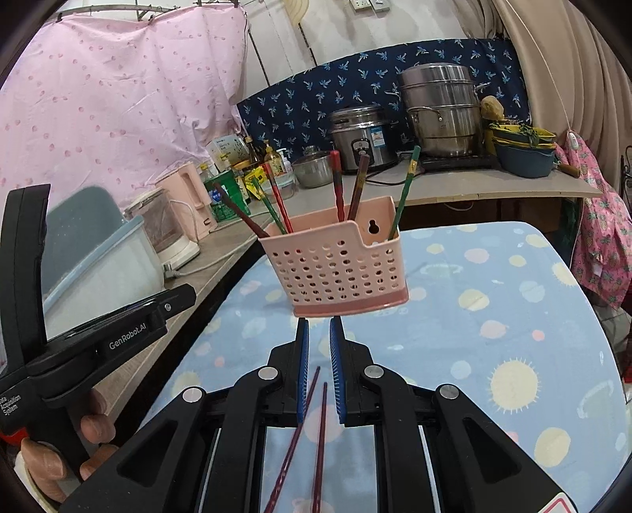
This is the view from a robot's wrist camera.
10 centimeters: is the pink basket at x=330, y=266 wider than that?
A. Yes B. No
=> A
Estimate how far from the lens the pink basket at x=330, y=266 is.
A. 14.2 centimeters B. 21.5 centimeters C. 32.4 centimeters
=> C
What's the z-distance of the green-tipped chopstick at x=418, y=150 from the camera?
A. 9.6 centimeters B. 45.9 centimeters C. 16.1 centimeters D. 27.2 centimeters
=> D
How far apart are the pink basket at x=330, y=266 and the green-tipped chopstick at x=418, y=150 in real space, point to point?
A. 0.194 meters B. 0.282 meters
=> A
